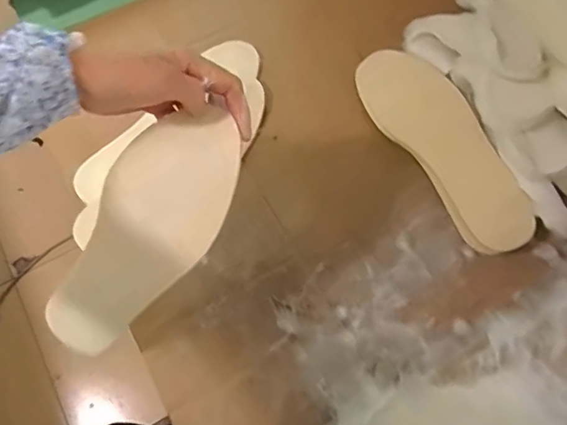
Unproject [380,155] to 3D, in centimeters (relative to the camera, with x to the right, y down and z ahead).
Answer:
(11.4, -6.7, 57.3)

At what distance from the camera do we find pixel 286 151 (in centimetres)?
57.4

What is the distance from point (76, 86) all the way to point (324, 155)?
1.008ft

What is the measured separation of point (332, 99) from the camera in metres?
0.614

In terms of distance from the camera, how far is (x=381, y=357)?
1.559 feet

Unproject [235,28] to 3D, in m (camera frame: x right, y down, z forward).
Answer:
(-0.063, -0.242, 0.643)

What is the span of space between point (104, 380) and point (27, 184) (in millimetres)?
584

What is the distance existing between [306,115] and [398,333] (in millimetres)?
278

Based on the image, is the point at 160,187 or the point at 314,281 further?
the point at 314,281

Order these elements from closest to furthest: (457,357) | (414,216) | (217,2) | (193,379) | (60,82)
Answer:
(60,82)
(457,357)
(193,379)
(414,216)
(217,2)

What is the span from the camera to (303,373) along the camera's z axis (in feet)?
1.551

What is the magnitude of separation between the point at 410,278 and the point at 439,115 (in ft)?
0.651

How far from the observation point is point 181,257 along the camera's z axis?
391 millimetres

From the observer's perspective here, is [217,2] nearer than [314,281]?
No

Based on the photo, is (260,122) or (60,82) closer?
(60,82)

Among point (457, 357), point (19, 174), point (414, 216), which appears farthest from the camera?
point (19, 174)

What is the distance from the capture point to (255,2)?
0.663 m

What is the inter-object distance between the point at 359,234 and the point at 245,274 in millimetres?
130

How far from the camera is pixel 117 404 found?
115.7cm

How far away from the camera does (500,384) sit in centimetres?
42.4

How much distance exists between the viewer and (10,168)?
1355mm

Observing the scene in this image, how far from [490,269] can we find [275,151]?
0.876 ft

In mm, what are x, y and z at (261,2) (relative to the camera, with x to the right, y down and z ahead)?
(-30, -285, 664)
